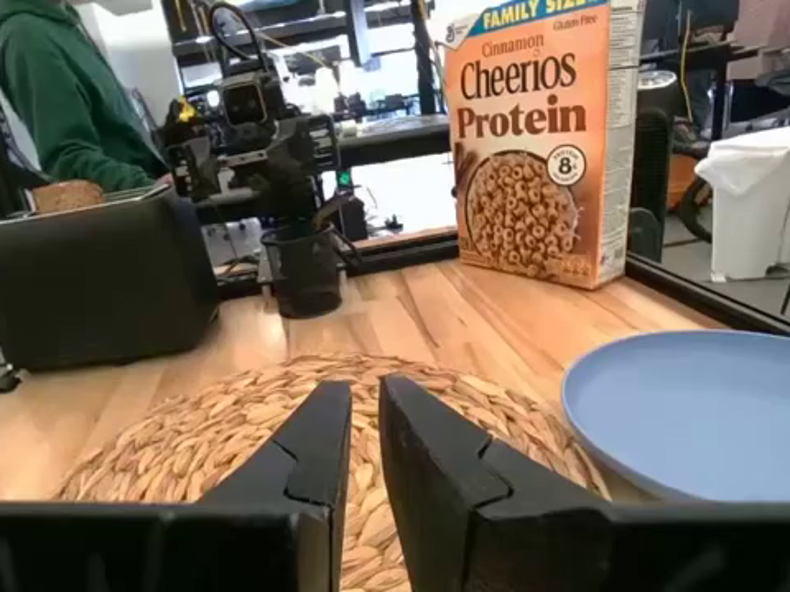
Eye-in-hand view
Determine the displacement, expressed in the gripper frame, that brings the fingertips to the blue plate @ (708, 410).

right: 260 mm, down: 144 mm and forward: 219 mm

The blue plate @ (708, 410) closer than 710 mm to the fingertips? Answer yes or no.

yes

